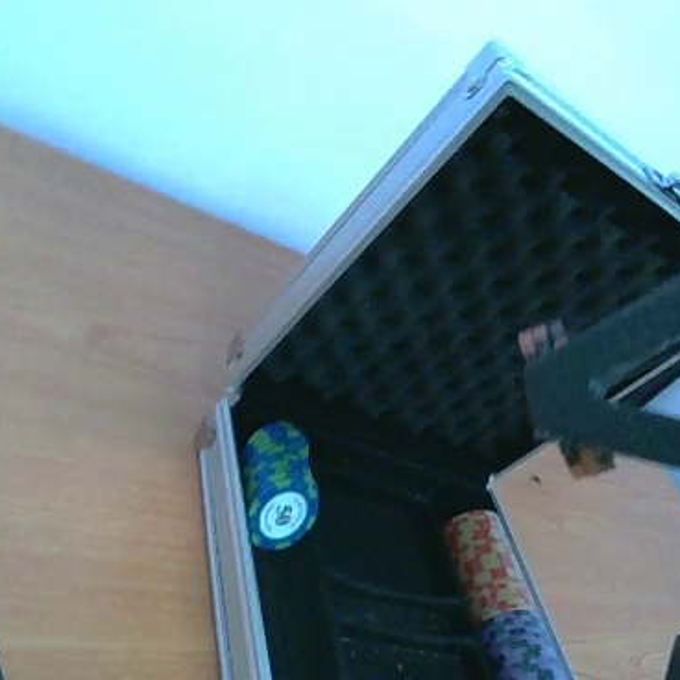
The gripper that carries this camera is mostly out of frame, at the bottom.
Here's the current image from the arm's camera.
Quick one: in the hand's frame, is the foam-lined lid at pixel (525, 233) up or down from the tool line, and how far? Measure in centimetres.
That's 0.9 centimeters up, gripper frame.
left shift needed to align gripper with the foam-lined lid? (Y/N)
N
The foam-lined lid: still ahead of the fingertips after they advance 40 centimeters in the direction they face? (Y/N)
N
